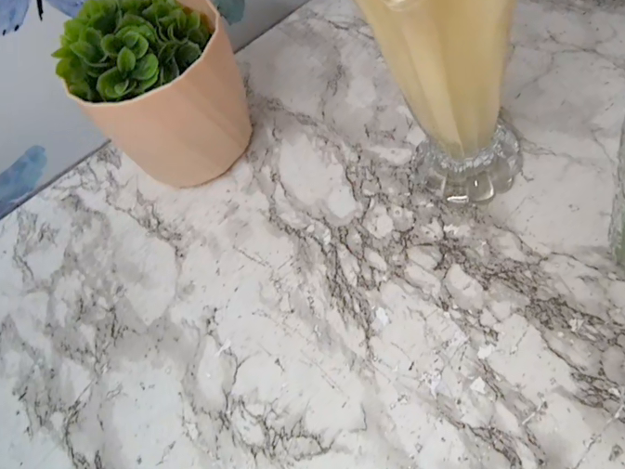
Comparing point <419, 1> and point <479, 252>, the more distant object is point <479, 252>.
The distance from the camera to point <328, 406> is 17.7 inches.
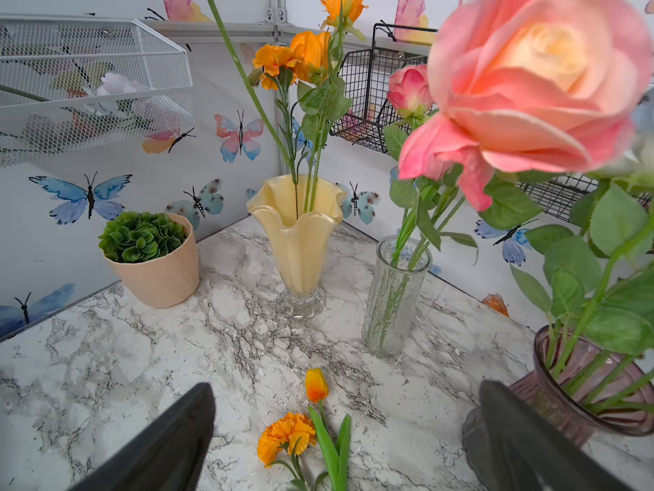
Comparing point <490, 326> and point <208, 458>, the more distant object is point <490, 326>.
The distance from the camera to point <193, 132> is 24.7 inches.
